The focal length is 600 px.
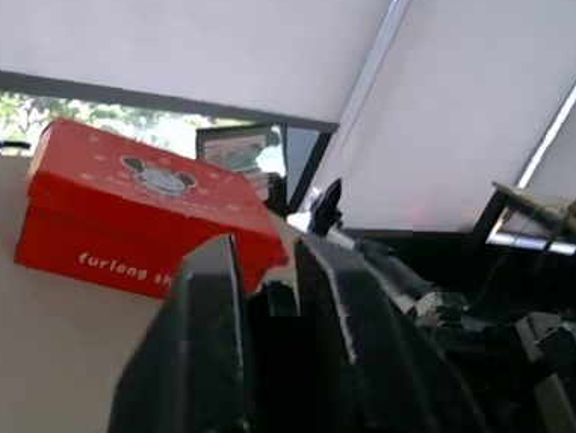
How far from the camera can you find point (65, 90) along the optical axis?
0.764 meters

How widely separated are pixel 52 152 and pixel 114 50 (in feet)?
1.319

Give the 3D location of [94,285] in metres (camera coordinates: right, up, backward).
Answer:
(-0.156, -0.056, -0.467)

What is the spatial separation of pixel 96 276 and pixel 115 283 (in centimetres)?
1.6

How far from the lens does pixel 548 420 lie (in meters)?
0.128

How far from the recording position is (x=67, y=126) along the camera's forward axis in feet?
1.702

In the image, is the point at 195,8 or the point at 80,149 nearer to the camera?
the point at 80,149

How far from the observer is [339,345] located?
6.8cm

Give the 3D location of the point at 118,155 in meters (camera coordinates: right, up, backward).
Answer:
(-0.147, 0.053, -0.505)

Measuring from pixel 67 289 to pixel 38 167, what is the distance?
9.8cm

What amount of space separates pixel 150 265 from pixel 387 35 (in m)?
0.905

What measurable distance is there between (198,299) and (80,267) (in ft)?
1.319

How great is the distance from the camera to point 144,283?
458 mm

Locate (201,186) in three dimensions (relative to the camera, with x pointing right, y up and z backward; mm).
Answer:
(-76, 26, -519)

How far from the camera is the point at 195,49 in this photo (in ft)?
2.980

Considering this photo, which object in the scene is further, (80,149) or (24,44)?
(24,44)

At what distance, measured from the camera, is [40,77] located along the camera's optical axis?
2.393 feet

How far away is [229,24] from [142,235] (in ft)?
1.923

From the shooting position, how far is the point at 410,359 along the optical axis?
0.067 m

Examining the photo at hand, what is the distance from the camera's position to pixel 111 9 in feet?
2.535
